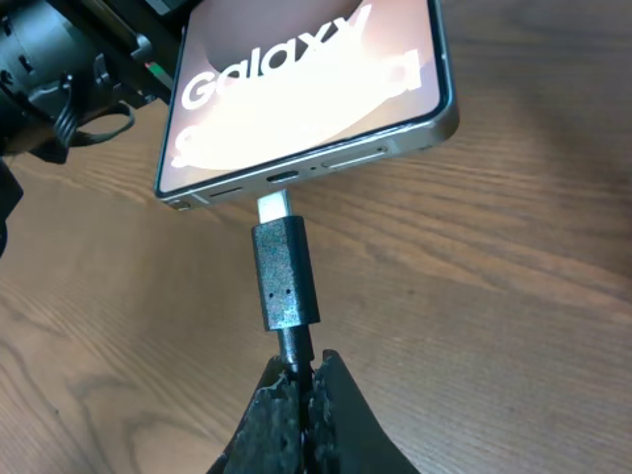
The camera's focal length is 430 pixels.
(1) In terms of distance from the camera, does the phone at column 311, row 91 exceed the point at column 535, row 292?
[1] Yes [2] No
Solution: [2] No
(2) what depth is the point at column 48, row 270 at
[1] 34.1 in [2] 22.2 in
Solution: [2] 22.2 in
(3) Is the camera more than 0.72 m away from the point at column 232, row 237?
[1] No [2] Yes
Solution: [1] No
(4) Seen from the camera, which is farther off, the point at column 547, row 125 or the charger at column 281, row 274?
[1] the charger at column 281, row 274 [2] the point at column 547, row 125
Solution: [2] the point at column 547, row 125
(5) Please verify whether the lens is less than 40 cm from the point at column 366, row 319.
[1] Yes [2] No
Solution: [1] Yes
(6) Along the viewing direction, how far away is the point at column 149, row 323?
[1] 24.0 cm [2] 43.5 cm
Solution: [2] 43.5 cm
